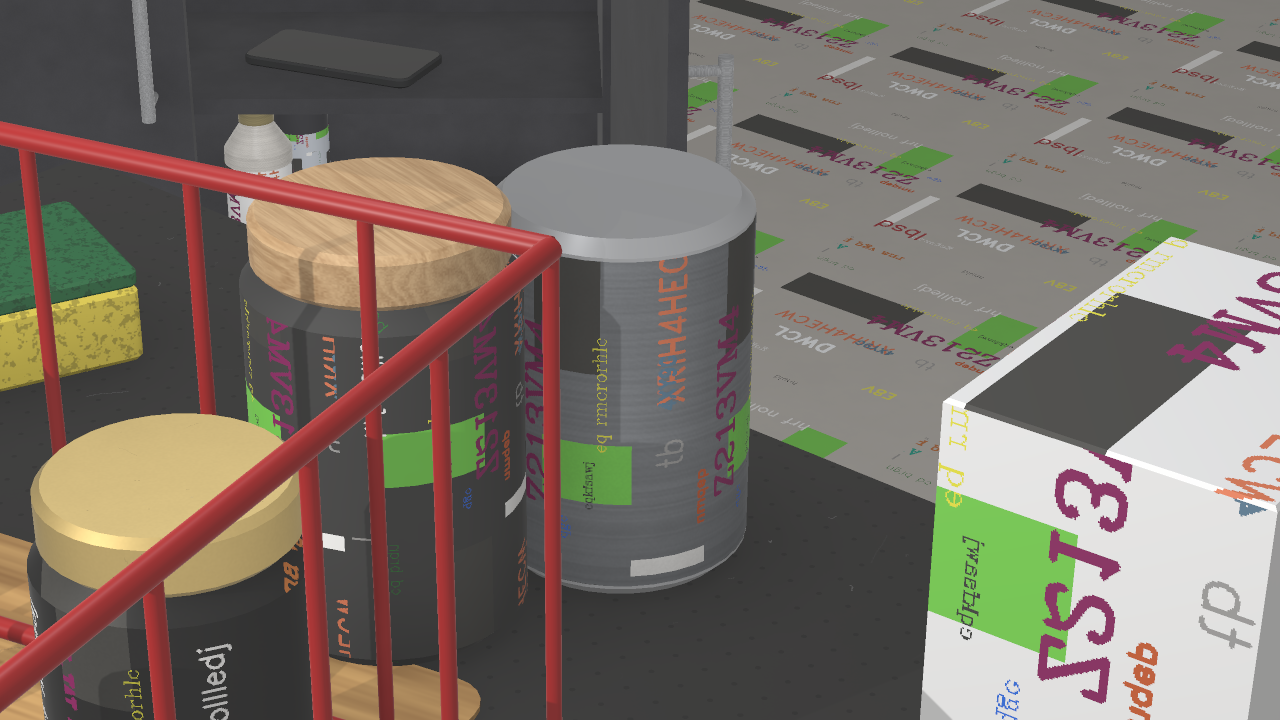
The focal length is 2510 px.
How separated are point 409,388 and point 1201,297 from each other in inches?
8.23

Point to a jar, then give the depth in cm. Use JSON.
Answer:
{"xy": [326, 363], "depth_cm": 62.7}

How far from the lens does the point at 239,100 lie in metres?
2.026

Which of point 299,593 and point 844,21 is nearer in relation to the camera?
point 299,593

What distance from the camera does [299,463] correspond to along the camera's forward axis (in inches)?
18.23

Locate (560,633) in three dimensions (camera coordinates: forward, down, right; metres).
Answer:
(0.594, 0.065, -0.019)

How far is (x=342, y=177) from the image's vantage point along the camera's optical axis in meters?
0.661

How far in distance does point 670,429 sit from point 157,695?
264 millimetres

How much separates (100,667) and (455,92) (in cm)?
152.9

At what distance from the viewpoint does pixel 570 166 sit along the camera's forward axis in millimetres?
703

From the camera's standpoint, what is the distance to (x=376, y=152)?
2279mm

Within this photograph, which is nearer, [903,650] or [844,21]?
[903,650]

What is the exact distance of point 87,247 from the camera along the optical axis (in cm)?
83.6

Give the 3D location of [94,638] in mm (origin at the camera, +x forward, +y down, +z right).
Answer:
(539, 60, -117)

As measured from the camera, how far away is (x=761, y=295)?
247.1cm

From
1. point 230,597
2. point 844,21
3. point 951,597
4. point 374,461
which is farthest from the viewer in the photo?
point 844,21

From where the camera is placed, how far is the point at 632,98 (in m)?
1.882

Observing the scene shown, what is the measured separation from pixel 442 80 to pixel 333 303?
1465 mm
